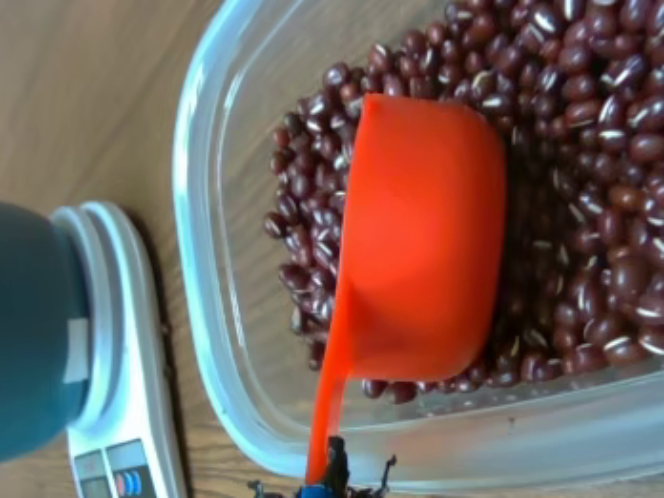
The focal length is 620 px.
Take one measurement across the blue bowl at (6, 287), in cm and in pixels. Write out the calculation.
Actual span ≈ 13.9 cm
Edges: (5, 202), (15, 456)
Span in the image = √((15 - 5)² + (456 - 202)²) = 254 px
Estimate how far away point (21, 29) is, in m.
0.55
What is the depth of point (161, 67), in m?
0.36
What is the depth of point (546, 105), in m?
0.12
